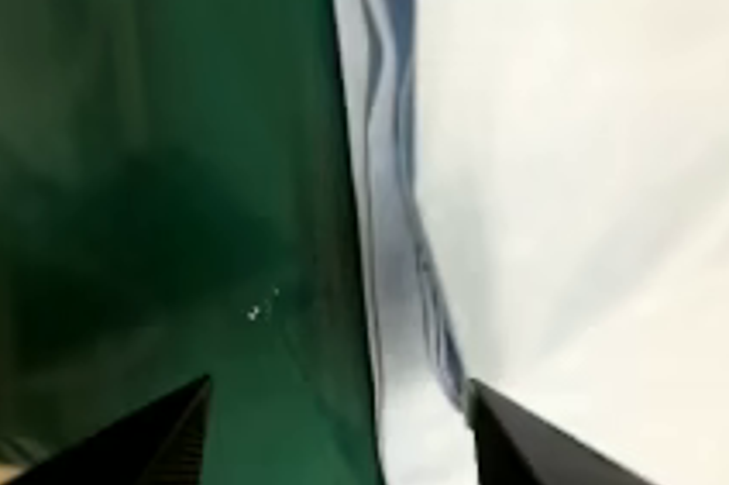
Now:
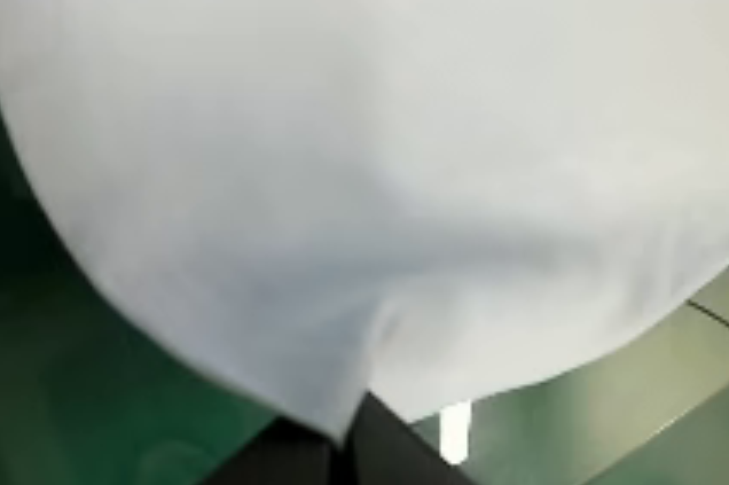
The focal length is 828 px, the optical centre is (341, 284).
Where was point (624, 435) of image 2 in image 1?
out of view
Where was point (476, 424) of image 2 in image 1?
out of view
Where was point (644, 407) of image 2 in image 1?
out of view
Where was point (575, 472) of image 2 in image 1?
out of view
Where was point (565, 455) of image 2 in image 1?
out of view
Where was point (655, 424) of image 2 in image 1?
out of view
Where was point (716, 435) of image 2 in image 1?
out of view
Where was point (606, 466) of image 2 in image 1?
out of view
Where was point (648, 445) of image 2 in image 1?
out of view
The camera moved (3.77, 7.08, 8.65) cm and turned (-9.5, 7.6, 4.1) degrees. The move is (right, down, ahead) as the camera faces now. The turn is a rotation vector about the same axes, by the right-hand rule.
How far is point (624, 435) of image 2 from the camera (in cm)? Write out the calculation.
In image 1: out of view, so can't triangulate
Depth by eye: about 39.3 cm
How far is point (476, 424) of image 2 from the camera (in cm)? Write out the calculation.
In image 1: out of view, so can't triangulate
Depth by eye: about 32.3 cm
